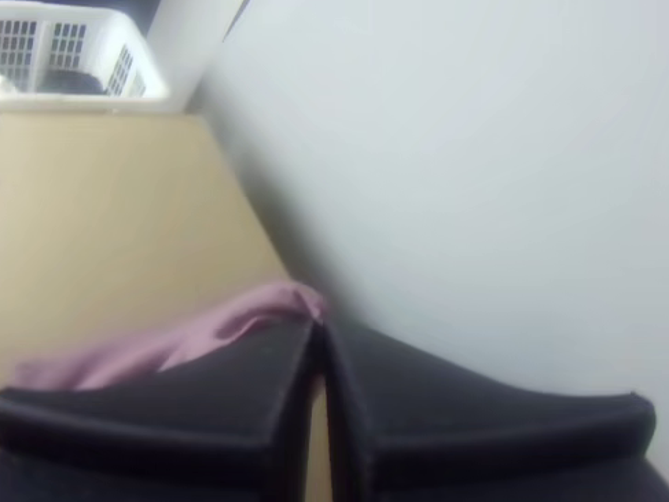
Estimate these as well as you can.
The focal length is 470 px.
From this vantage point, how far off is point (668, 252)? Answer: Maybe 49.2 cm.
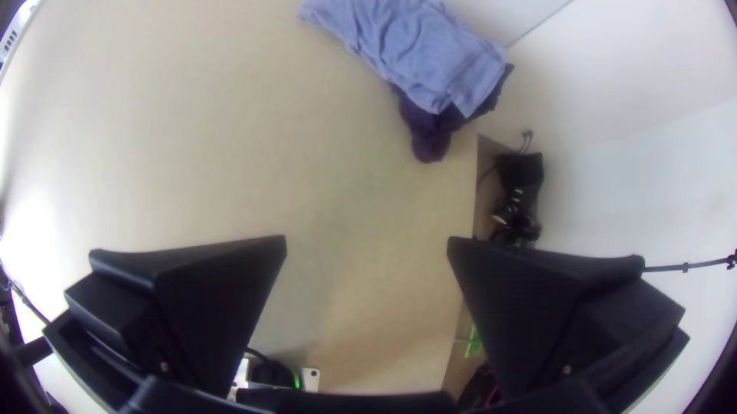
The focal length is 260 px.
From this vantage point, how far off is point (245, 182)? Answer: Maybe 28.2 cm.
